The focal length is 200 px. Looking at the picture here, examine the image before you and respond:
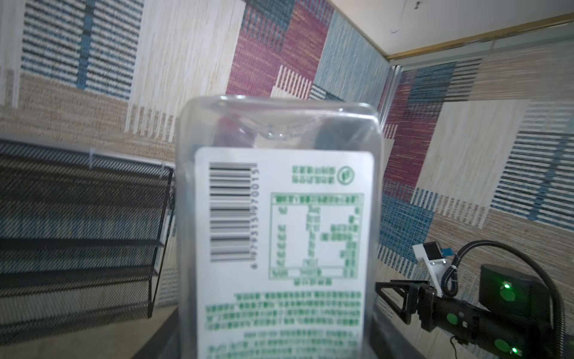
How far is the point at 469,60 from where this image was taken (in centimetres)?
66.7

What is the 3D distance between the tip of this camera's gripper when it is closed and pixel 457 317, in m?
0.44

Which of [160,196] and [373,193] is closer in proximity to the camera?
[373,193]

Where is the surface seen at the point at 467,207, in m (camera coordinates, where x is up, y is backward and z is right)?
(-0.100, -0.627, 0.602)

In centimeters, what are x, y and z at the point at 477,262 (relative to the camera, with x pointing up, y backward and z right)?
(-24.6, -59.6, 60.0)

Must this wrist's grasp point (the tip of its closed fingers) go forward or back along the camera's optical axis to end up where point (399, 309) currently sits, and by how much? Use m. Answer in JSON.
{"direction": "forward", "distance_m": 0.283}

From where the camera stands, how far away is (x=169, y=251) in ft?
1.89

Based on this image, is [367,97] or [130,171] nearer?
[130,171]

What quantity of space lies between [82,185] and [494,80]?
112.9cm

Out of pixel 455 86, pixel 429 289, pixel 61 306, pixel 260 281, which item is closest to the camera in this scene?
pixel 260 281

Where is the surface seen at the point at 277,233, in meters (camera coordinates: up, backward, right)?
(-0.016, -0.059, 0.000)

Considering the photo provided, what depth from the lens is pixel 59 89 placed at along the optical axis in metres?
0.38

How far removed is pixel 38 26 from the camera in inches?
13.78

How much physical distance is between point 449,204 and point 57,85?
1063 mm

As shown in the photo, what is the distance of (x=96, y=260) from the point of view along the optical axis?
1.582ft

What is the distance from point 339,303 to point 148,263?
2.048ft

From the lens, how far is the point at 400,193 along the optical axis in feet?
2.61

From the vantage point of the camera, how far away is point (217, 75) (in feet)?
1.69

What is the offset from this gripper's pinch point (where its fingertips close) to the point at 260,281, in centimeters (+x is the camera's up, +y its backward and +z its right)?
(2.1, 3.5, -0.4)

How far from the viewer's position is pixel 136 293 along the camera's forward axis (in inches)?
20.51

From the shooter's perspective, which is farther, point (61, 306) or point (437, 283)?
point (61, 306)

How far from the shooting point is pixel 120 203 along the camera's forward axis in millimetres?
473

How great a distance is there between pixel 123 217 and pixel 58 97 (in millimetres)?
263

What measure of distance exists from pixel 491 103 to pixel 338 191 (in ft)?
2.85

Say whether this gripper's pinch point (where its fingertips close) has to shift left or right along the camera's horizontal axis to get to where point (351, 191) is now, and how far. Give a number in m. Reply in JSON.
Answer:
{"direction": "right", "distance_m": 0.024}

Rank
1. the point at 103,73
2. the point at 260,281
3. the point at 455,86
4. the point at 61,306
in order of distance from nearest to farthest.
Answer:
1. the point at 260,281
2. the point at 103,73
3. the point at 61,306
4. the point at 455,86

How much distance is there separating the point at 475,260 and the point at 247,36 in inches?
34.91
